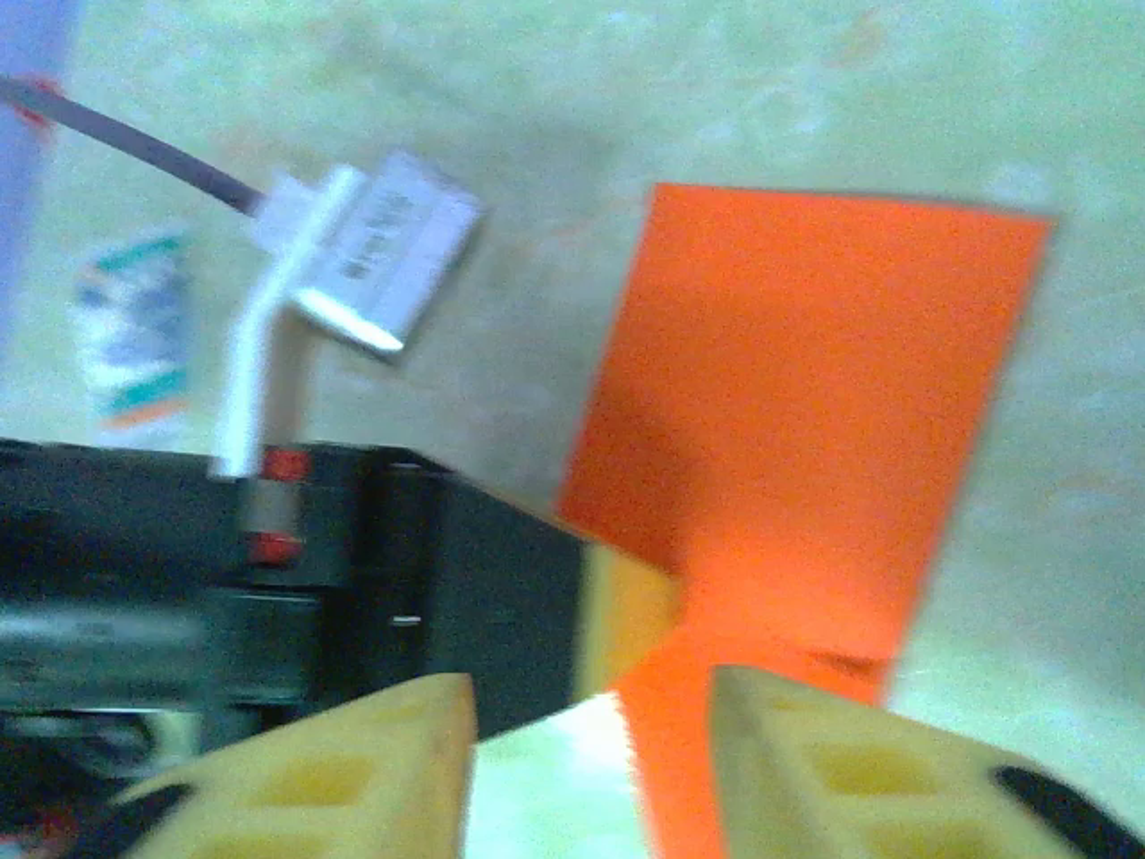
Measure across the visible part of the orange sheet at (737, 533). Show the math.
True size ≈ 15.8 cm
Endpoints: (646, 789), (858, 197)
Size in the image = √((858 − 646)² + (789 − 197)²) = 629 px
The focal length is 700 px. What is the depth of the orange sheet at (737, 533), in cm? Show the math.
Distance from the camera = focal length × true size ÷ size in the image = 700 × 15.8 ÷ 629 = 17.6 cm
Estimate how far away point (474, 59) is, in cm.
24.6
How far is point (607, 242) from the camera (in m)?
0.21
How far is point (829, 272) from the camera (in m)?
0.17
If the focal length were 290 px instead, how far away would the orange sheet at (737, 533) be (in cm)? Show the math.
Distance from the camera = focal length × true size ÷ size in the image = 290 × 15.8 ÷ 629 = 7.3 cm
